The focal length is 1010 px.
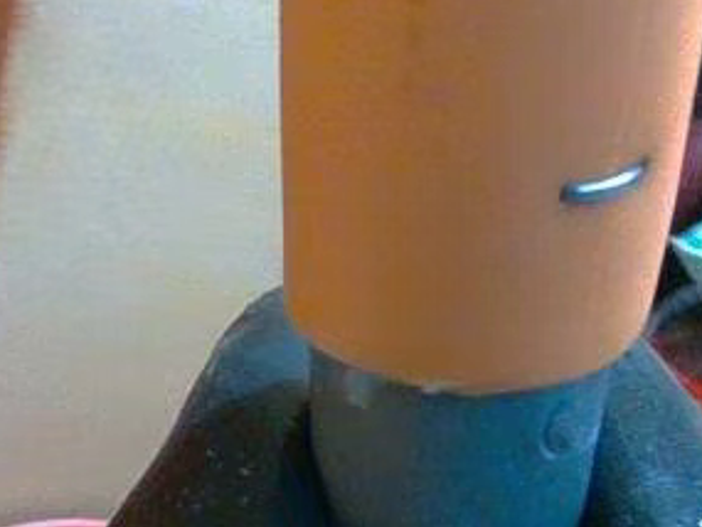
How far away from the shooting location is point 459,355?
5.6cm

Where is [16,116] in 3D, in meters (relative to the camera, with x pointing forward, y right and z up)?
(0.574, -0.192, 0.084)

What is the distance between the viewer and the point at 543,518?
0.064 metres

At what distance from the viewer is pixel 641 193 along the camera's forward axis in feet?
0.187

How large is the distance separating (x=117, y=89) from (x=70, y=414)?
26.2 cm

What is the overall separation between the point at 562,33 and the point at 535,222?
1.0 centimetres

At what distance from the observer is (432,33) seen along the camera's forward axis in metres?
0.053

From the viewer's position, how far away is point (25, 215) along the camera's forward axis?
0.614 meters

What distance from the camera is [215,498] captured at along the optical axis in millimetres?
64

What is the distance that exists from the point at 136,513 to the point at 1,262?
59.4 cm

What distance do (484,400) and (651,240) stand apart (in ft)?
0.045

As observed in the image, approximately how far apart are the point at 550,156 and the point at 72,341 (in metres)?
0.672

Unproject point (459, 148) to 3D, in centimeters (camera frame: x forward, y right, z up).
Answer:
(5.4, 0.6, 0.6)

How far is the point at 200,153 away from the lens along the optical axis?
0.655 metres

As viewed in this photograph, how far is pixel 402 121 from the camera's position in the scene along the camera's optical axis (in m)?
0.054

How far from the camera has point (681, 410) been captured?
0.070 m

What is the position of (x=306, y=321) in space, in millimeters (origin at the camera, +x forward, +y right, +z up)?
(60, -3, -3)

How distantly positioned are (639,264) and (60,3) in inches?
21.24
